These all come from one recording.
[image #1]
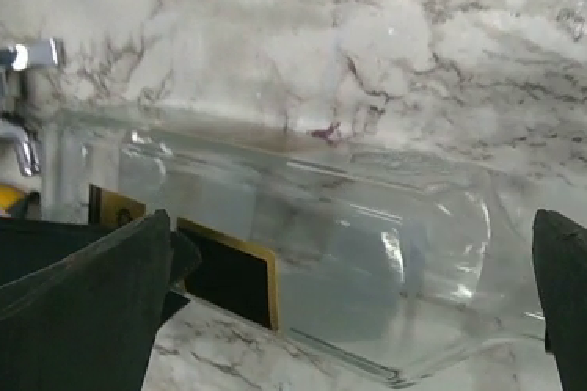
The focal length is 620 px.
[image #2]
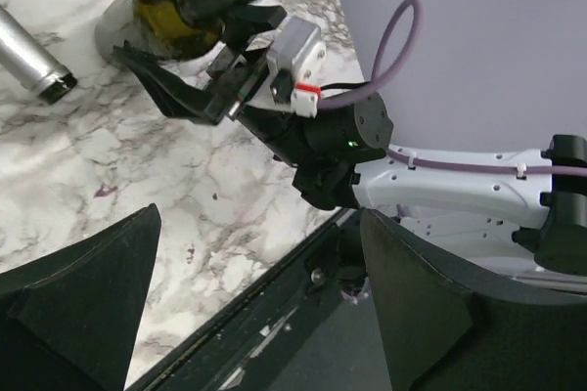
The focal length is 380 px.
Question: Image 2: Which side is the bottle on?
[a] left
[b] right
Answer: a

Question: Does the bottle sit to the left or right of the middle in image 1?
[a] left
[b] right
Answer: b

